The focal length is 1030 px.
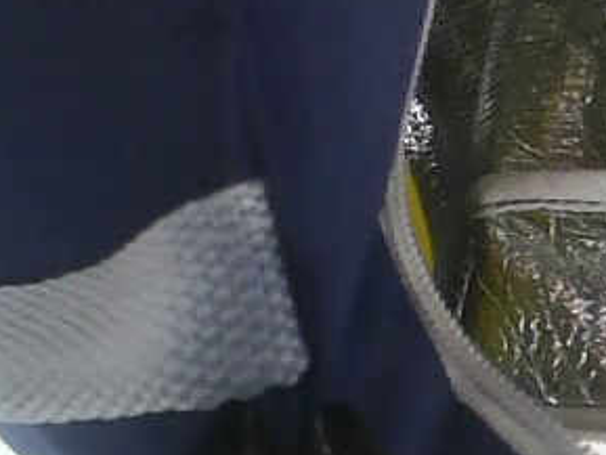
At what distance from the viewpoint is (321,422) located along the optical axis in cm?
10.8

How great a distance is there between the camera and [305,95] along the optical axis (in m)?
0.110

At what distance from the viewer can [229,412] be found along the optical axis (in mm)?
114

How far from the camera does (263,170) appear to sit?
0.361 feet

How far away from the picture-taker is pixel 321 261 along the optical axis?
110mm

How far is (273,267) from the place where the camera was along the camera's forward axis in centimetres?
10.9

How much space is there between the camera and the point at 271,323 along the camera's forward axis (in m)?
0.109
